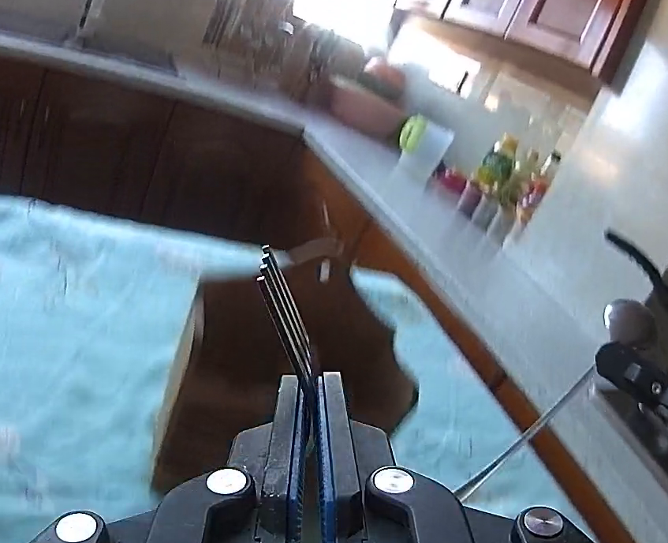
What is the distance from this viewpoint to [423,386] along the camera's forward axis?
568mm

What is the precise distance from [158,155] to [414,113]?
1.029 meters

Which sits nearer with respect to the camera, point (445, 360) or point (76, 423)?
point (76, 423)

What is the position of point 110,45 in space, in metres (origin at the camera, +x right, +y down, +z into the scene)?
(-0.677, -0.693, 1.262)

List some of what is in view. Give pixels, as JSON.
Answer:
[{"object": "fork", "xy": [285, 318]}]

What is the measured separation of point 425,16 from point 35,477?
5.090 ft

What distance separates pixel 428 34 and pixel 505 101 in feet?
1.942

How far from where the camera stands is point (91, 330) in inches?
15.67

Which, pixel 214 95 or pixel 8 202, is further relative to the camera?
pixel 214 95

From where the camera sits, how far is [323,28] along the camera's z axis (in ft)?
5.141

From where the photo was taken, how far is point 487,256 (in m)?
0.996

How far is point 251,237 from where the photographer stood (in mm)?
1446

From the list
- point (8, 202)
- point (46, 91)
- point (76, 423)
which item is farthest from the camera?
point (46, 91)

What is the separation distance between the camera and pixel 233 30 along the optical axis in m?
1.415

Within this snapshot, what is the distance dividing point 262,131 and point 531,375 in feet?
3.154

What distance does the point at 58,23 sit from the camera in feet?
4.219

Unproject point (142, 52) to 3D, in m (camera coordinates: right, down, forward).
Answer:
(-0.592, -0.686, 1.330)

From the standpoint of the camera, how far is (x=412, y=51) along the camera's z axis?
1888 mm
